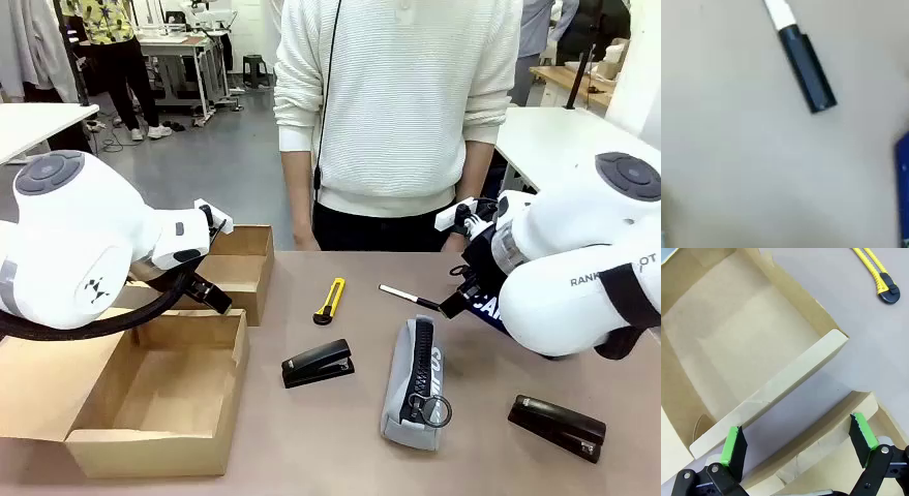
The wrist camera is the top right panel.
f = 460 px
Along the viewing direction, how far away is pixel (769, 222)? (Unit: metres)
0.247 m
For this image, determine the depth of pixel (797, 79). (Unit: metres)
0.260 m
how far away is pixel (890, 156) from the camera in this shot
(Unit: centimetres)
26.7 cm
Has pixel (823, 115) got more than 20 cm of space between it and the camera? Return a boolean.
true
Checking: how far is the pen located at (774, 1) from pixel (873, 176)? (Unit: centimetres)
11.5 cm
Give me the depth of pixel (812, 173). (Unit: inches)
10.1 in
